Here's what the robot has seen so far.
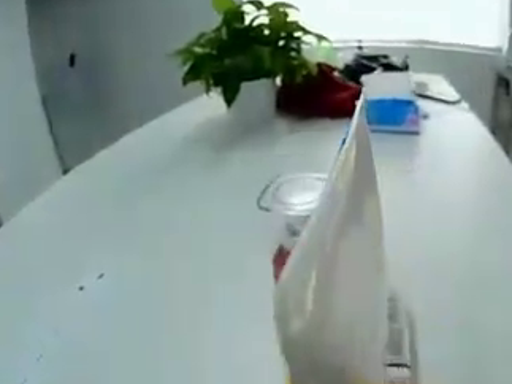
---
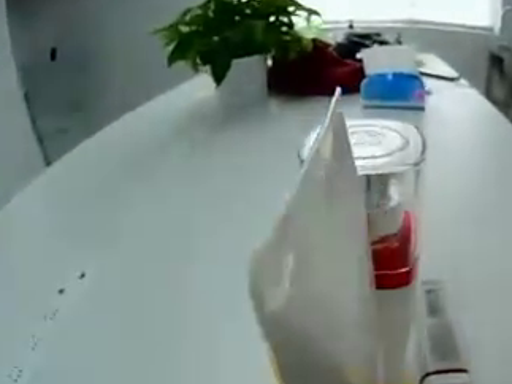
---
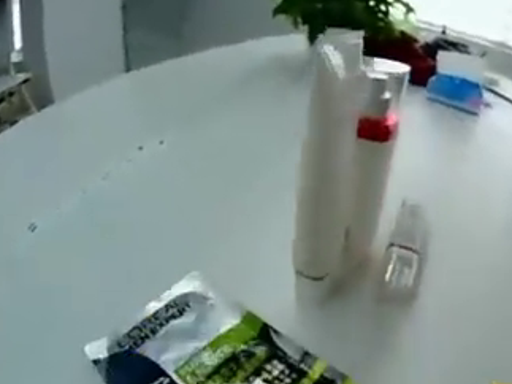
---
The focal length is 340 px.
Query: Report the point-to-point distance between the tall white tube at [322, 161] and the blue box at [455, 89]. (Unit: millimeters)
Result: approximately 659 mm
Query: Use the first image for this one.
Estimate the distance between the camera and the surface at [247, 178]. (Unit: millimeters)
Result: approximately 594 mm
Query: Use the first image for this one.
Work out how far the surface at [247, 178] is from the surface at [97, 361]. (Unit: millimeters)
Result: approximately 392 mm
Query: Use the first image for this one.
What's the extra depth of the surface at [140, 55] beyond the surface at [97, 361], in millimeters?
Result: approximately 2072 mm
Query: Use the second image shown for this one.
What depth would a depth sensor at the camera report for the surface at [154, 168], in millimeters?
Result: approximately 589 mm
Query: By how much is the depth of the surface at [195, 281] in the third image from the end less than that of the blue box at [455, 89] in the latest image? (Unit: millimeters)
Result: 270 mm
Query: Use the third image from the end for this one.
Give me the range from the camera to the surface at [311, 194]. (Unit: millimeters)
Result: approximately 156 mm
